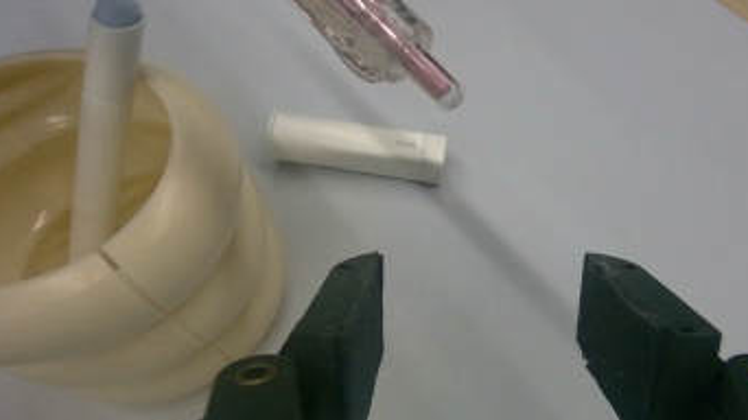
Would a camera move just long enough to touch the cream holder cup be too short to touch the matt white plastic tube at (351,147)?
1: yes 2: no
Answer: 1
Trimming a strip off just one side edge, which side, left or right, would you crop to cut out the matt white plastic tube but keep the cream holder cup?
1: right 2: left
Answer: 1
Sorting by position in the frame with the lowest in the image listed first, which of the matt white plastic tube or the cream holder cup comes first?
1: the cream holder cup 2: the matt white plastic tube
Answer: 1
Leaving out the nearer of the matt white plastic tube and the cream holder cup to the camera, is the matt white plastic tube the one left?
1: yes 2: no
Answer: 1
Should a gripper that must stay clear of the cream holder cup avoid moving left from the matt white plastic tube, as seen by the camera?
1: yes 2: no
Answer: 1
